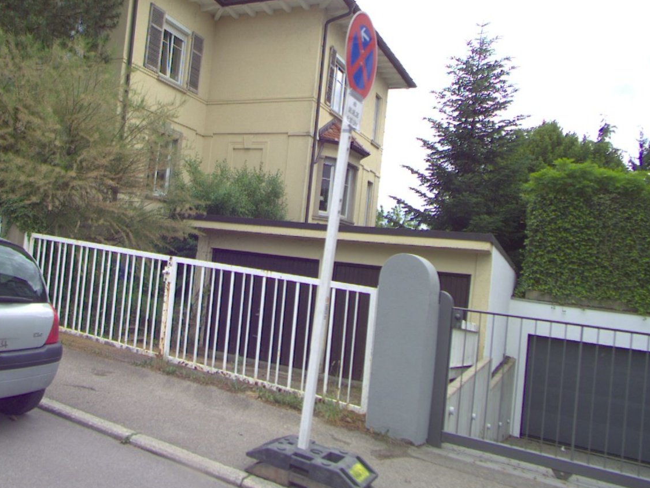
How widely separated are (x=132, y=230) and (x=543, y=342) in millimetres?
10605

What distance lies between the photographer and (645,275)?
562 inches

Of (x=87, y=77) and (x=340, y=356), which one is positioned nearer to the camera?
(x=87, y=77)

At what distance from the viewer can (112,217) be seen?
28.0ft

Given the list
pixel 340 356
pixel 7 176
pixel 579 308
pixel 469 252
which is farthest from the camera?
pixel 579 308

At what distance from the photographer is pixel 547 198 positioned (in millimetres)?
15244

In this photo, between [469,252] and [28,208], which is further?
[469,252]

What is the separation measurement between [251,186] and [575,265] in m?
8.11

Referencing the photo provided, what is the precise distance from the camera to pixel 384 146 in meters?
24.1

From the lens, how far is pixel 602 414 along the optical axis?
1441 cm

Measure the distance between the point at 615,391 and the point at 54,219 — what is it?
505 inches

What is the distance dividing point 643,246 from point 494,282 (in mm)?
5710

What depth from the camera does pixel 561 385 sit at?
48.5ft

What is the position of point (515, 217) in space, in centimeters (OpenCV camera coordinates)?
(664, -90, 2161)

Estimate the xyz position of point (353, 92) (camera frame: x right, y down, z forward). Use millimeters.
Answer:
(181, -993, 3963)

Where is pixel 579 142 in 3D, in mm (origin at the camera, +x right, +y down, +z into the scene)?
(8759, -3451, 21623)

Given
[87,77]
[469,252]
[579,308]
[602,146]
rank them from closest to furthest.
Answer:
[87,77] → [469,252] → [579,308] → [602,146]

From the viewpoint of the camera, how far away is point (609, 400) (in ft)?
47.1

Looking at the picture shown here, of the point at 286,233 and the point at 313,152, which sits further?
the point at 313,152

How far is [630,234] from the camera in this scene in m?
14.6

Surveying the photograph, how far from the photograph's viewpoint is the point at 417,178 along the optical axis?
19.5 m

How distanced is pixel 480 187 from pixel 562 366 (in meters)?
5.97

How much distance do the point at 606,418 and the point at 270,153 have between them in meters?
10.9
